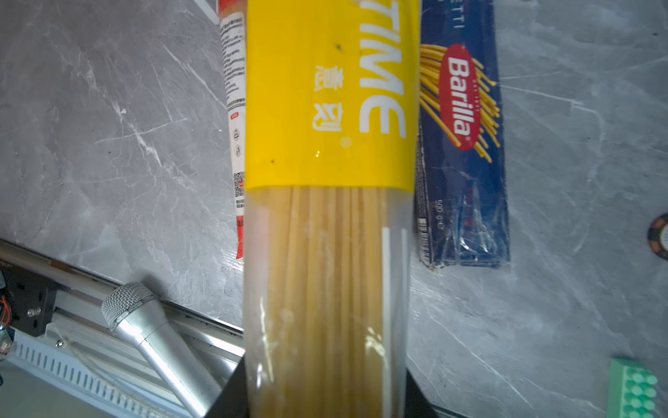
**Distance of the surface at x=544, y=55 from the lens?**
0.221 m

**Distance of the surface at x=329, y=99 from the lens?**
0.077 m

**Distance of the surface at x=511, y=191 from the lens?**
0.226 m

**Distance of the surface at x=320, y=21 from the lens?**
0.081 m

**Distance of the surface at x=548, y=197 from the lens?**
0.220 m

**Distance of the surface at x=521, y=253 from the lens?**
0.224 m

